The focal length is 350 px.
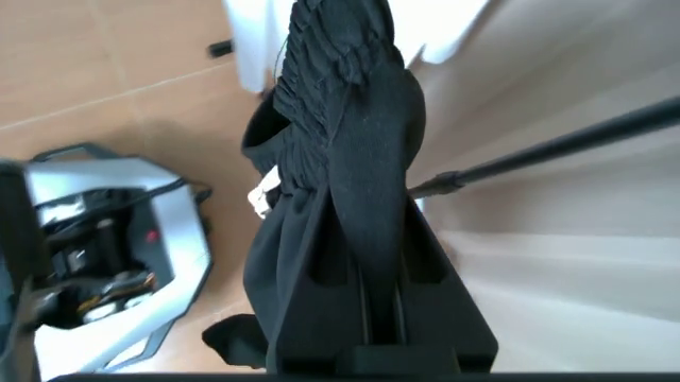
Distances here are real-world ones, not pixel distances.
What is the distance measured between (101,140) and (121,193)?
29.8 cm

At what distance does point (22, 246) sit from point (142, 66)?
98.4cm

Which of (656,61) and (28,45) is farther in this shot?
(28,45)

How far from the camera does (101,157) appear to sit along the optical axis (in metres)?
0.964

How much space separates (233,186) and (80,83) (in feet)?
1.934

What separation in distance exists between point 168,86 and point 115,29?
26.1cm

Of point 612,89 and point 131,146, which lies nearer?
point 612,89

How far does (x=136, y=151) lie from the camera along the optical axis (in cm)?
110.9

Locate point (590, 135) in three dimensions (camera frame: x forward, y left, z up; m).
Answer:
(0.279, -0.212, 0.046)

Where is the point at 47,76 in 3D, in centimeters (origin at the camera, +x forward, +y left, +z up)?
(106.6, 91.8, 36.4)

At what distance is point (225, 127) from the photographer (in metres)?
1.185

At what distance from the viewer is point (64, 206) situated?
87.6 cm

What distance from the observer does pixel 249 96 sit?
121.3 centimetres

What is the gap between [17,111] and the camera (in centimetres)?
103.2

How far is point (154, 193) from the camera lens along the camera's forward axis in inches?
35.61

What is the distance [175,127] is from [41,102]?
1.306 ft

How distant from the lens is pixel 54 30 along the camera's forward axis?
1.090 metres

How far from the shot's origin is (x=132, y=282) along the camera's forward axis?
0.895m

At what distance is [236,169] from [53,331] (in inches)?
25.49

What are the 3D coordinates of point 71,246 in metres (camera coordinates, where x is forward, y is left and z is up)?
(0.846, 0.665, -0.140)

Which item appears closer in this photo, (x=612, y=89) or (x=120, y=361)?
(x=612, y=89)
